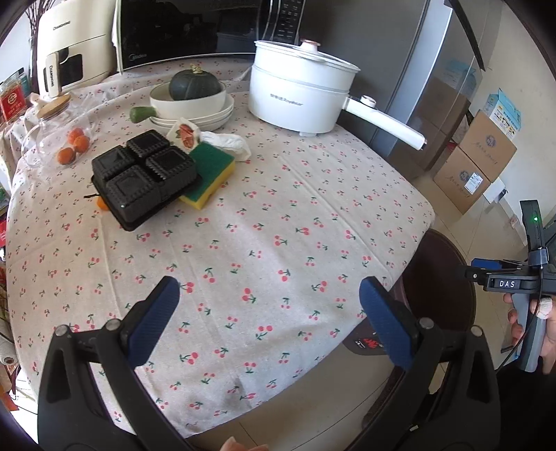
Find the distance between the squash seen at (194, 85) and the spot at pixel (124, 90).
The segment joining the squash seen at (194, 85) and the spot at pixel (124, 90) has a length of 23.0 centimeters.

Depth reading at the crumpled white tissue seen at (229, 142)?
Looking through the camera, the crumpled white tissue seen at (229, 142) is about 28.9 centimeters away.

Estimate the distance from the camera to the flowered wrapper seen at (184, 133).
The photo places the flowered wrapper seen at (184, 133) at a depth of 30.7 centimeters.

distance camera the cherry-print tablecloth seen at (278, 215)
The camera depth at the cherry-print tablecloth seen at (278, 215) is 27.5 centimeters.

